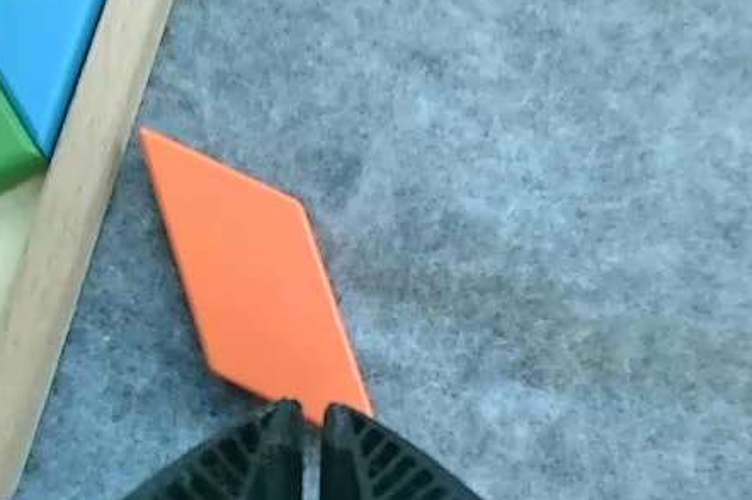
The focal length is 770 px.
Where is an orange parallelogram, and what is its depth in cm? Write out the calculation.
Pixel: (254, 269)
Opposite edges: (185, 294), (319, 250)
Span in the image = √((319 - 185)² + (294 - 250)²) = 141 px
Actual span ≈ 2.5 cm
Depth = focal length × actual span / span in the image = 770 × 2.5 / 141 = 13.7 cm
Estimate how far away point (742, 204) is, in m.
0.162
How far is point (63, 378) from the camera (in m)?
0.142
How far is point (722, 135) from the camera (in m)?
0.166
